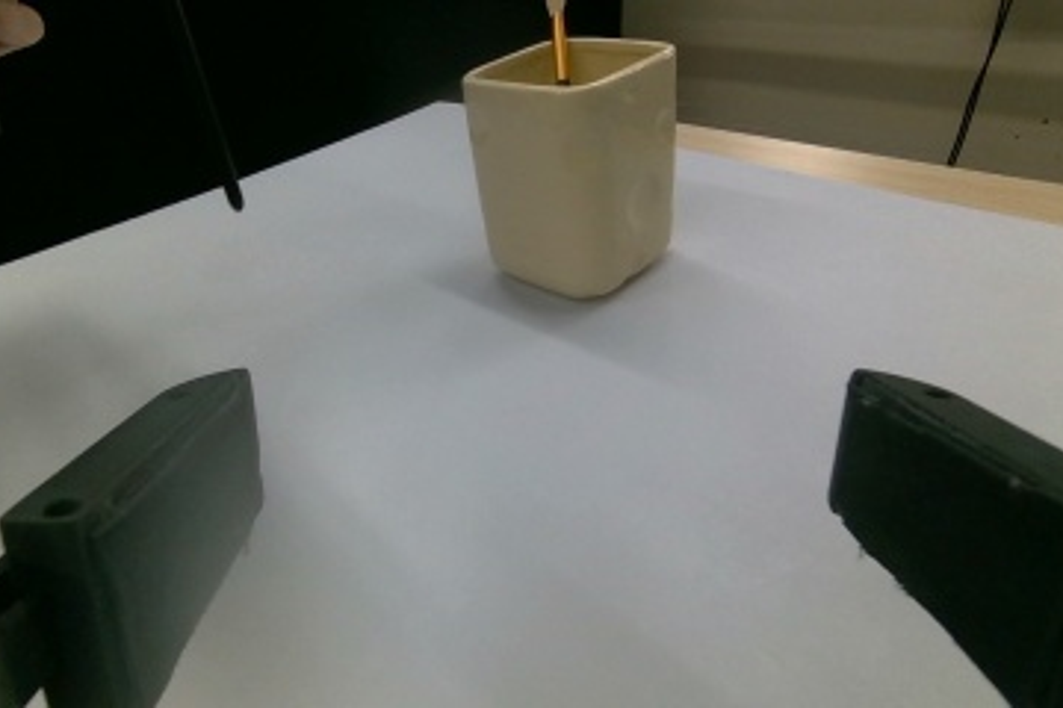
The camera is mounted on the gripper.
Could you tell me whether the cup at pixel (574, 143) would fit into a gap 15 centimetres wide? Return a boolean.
True
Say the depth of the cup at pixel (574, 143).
27.7 centimetres.
